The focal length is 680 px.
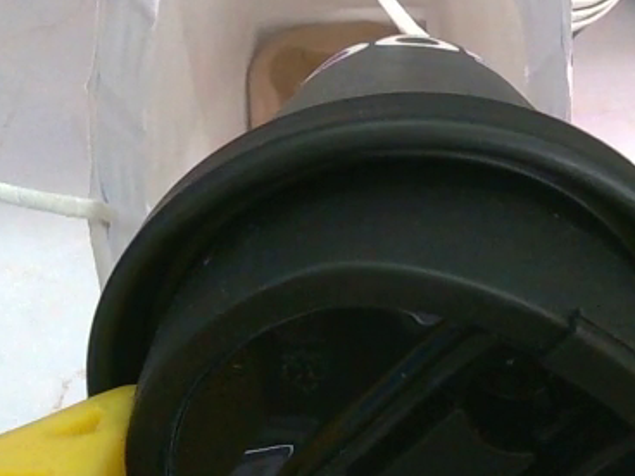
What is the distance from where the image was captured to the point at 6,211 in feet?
1.545

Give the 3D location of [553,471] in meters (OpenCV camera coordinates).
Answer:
(0.027, 0.026, 0.076)

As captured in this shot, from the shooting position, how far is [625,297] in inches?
2.81

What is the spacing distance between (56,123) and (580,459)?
1.507 feet

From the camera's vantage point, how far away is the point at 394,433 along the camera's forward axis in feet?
0.254

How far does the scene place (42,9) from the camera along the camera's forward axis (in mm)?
482

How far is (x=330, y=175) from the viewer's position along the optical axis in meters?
0.079

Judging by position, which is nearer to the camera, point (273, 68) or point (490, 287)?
point (490, 287)

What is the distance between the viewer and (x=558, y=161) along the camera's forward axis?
0.240 ft

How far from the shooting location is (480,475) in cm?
7.8

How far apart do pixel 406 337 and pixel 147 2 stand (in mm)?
196

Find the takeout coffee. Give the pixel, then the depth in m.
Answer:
(413, 335), 0.073 m

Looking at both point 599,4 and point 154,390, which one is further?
point 599,4

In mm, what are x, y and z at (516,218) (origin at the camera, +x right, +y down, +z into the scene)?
(22, -2, 73)

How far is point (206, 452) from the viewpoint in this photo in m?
0.082

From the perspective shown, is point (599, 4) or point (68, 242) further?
point (68, 242)
